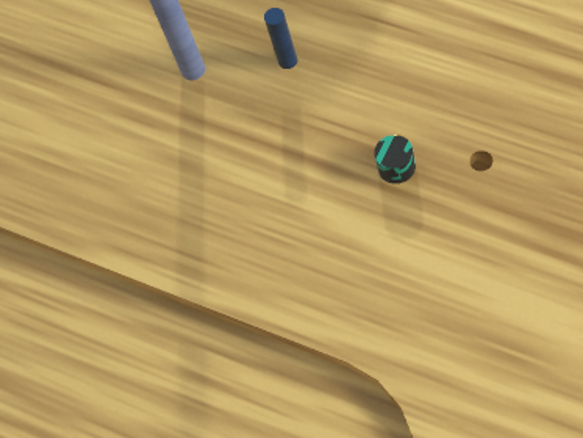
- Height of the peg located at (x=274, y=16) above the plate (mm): 18 mm
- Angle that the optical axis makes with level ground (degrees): 61 degrees
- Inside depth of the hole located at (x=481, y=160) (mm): 4 mm
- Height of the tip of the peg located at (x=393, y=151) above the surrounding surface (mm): 7 mm
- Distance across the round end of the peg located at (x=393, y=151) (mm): 9 mm
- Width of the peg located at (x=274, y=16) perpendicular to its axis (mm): 5 mm
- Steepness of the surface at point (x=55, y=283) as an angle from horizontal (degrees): 0 degrees
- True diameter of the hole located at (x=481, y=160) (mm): 5 mm
